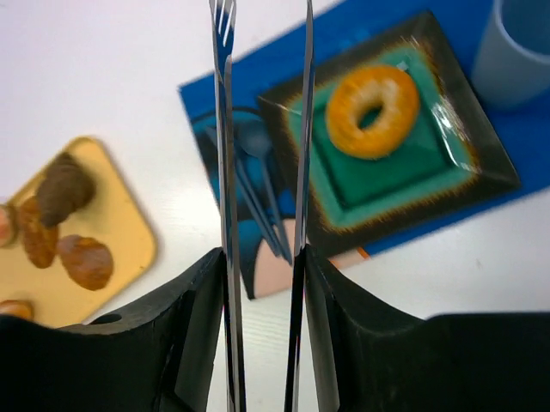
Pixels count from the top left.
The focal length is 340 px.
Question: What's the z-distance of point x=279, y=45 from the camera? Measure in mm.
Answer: 406

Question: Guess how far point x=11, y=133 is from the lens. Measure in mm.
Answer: 521

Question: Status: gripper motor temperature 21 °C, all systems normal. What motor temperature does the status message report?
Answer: 21 °C

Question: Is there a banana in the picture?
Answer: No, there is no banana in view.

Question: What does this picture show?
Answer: It shows a gripper's two long metal fingers above a white table, with a ring-shaped food item on a square plate, a blue mat with utensils, a cup at the upper right and a yellowish tray holding brown items at the left.

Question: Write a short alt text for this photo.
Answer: A gripper hovers over a white table with a ring-shaped food item on a green and dark square plate, a blue mat, and a yellowish tray of brown items.

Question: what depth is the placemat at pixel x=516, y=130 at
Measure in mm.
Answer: 329

